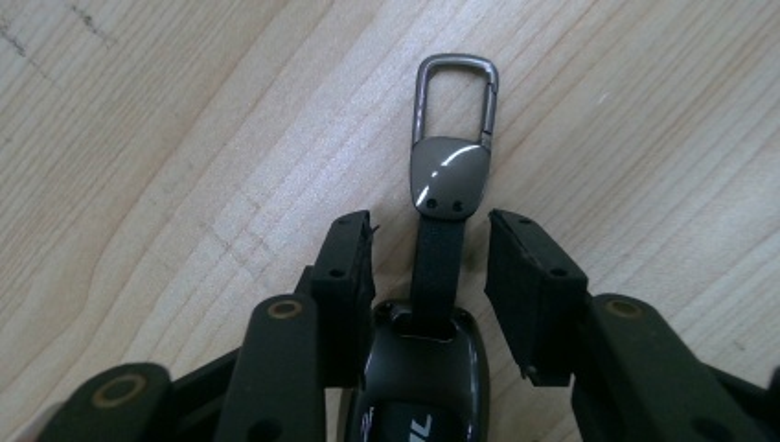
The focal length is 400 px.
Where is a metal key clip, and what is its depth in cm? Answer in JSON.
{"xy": [451, 161], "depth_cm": 10.3}
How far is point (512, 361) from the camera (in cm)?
11.9
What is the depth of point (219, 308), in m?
0.125
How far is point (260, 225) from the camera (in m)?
0.120
